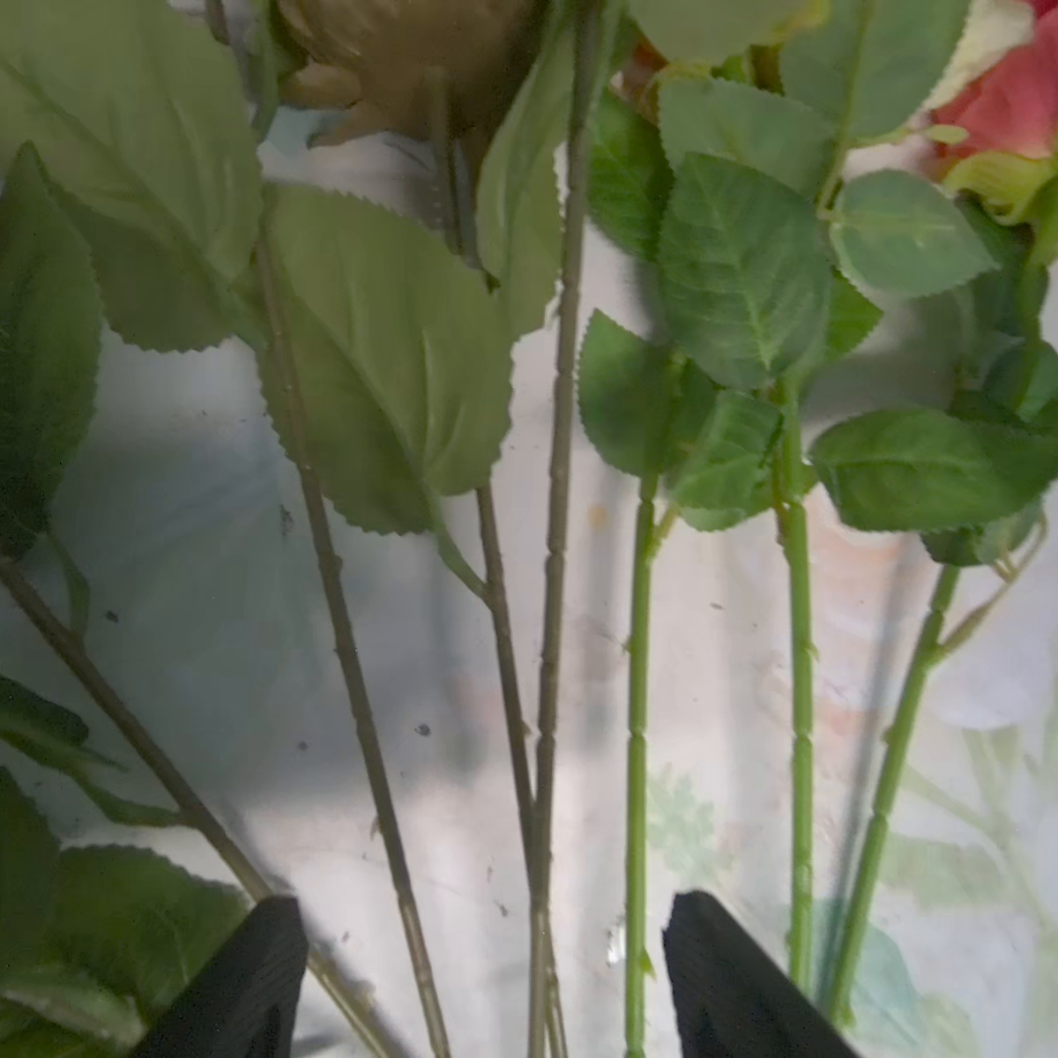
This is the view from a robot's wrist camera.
The true width of the big leaf at pixel (x=746, y=270) is 4.2 cm.
